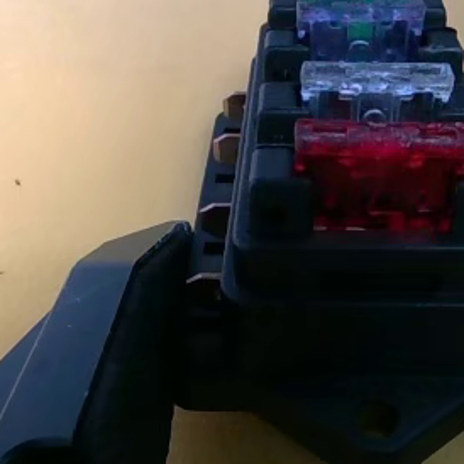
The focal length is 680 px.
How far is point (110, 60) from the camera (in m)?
0.147
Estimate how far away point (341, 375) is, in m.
0.080
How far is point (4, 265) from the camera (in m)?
0.111
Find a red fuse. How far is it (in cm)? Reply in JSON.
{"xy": [381, 176], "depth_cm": 7.6}
